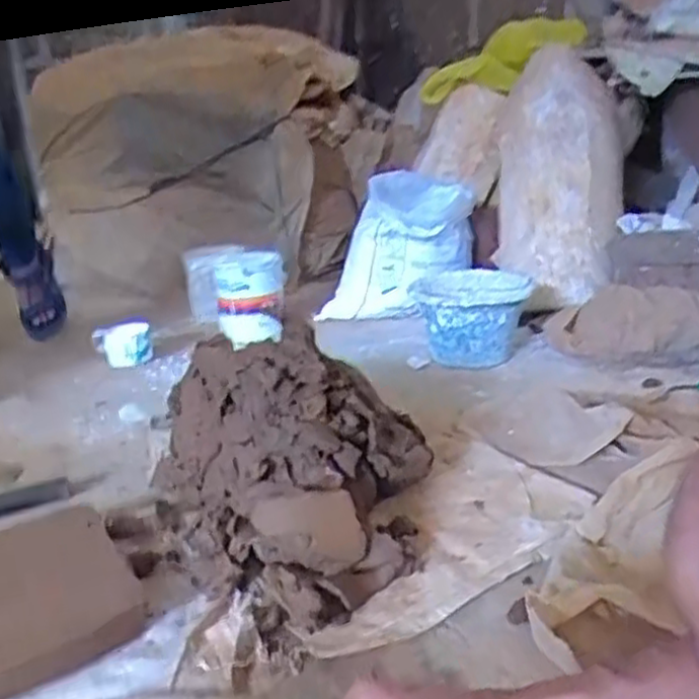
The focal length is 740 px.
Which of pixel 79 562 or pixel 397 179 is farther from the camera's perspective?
pixel 397 179

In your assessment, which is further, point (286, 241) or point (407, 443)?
point (286, 241)

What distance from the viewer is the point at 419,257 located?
5.528ft

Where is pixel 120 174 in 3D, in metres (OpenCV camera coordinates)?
(-0.663, -0.505, 2.144)

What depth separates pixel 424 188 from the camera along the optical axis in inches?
73.05

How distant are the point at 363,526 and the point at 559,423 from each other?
0.449 metres

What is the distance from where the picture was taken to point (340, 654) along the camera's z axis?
74.7cm

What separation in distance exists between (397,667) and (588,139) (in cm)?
137.6

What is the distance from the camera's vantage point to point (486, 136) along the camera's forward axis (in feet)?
6.666

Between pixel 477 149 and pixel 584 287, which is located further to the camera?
pixel 477 149

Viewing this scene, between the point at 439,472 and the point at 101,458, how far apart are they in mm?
537

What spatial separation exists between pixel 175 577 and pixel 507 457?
1.655 ft

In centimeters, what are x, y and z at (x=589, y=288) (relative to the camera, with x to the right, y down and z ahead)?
(53.5, -13.7, 165.6)

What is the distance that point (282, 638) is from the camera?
2.502 feet

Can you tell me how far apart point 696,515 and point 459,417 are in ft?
3.393

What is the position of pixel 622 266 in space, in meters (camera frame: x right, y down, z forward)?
(0.585, -0.177, 1.590)

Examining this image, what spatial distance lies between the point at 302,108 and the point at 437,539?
158.5 cm

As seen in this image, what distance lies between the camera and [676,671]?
367 millimetres

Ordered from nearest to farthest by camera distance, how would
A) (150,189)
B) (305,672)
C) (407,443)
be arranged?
(305,672), (407,443), (150,189)

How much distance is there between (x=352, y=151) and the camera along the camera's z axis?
2716mm

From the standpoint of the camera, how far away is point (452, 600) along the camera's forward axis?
811mm

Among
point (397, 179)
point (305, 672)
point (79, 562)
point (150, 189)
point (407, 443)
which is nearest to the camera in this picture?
point (305, 672)

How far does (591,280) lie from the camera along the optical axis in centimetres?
166.2
